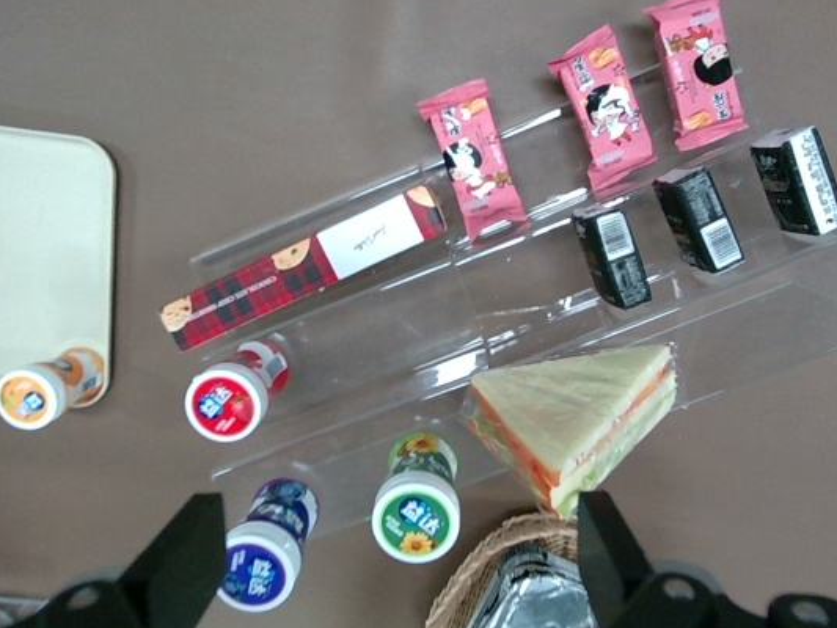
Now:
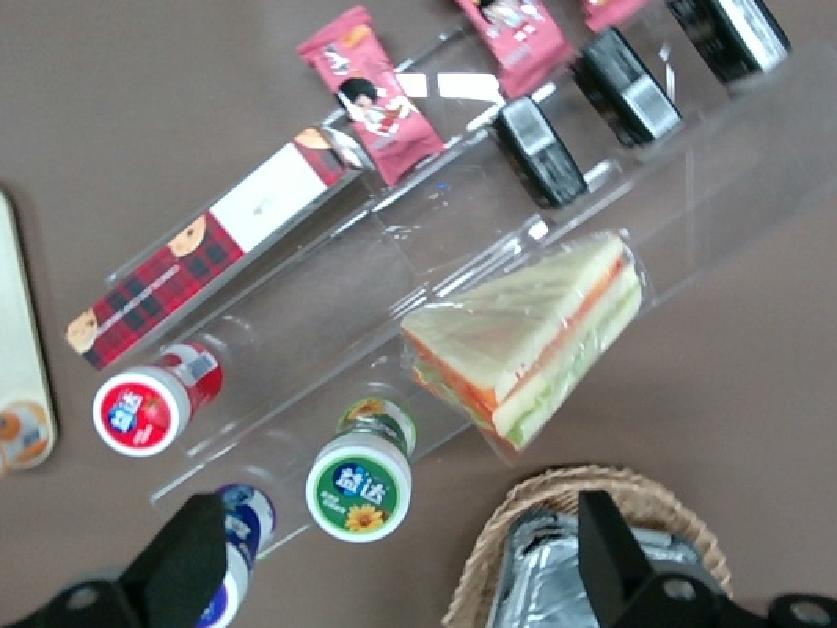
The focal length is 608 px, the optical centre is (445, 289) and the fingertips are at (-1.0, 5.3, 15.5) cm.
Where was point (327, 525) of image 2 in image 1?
[383, 542]
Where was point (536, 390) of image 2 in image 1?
[584, 473]
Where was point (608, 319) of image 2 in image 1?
[647, 418]
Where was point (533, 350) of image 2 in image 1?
[591, 442]
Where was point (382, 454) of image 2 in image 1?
[443, 495]
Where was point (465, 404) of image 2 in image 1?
[520, 467]
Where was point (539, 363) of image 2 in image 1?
[593, 452]
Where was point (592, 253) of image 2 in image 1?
[647, 362]
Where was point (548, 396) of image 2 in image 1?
[593, 479]
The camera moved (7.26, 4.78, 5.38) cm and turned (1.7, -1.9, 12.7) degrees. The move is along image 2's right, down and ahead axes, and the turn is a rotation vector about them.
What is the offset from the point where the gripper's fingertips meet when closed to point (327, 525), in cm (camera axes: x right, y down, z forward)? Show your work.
In image 1: (383, 542)
Lens distortion: small
With the camera's turn undone = (383, 542) rotated by (-1.7, 1.9, -12.7) degrees = (462, 568)
Disparity in x = 462 − 327 = 135 px
Pixels from centre = 462 − 445 = 17 px
Depth = (focal length × move right − pixels from centre × move ahead) ÷ disparity = (608 × 7.26 − 17 × 5.38) ÷ 135 = (4414.08 − 91.46) ÷ 135 = 4322.62 ÷ 135 = 32.0 cm
Right of the camera = (x − centre x) × depth ÷ focal length = (327 − 445) × 32.0 ÷ 608 = -6.2 cm
Down from the camera = (y − centre y) × depth ÷ focal length = (525 − 289) × 32.0 ÷ 608 = 12.4 cm
Offset = (right, down, depth) − fingertips = (-6.2, 12.4, 32.0) − (-1.0, 5.3, 15.5) = (-5.2, 7.1, 16.5) cm
Would the fingertips close on that exact spot? no
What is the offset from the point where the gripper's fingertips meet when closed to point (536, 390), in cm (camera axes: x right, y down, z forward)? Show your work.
In image 1: (584, 473)
Lens distortion: small
With the camera's turn undone = (584, 473) rotated by (-1.7, 1.9, -12.7) degrees = (646, 456)
Disparity in x = 646 − 536 = 110 px
Pixels from centre = 646 − 445 = 201 px
Depth = (focal length × move right − pixels from centre × move ahead) ÷ disparity = (608 × 7.26 − 201 × 5.38) ÷ 110 = (4414.08 − 1081.38) ÷ 110 = 3332.7 ÷ 110 = 30.3 cm
Right of the camera = (x − centre x) × depth ÷ focal length = (536 − 445) × 30.3 ÷ 608 = 4.5 cm
Down from the camera = (y − centre y) × depth ÷ focal length = (390 − 289) × 30.3 ÷ 608 = 5.0 cm
Offset = (right, down, depth) − fingertips = (4.5, 5.0, 30.3) − (-1.0, 5.3, 15.5) = (5.5, -0.3, 14.8) cm
Would the fingertips close on that exact spot? no
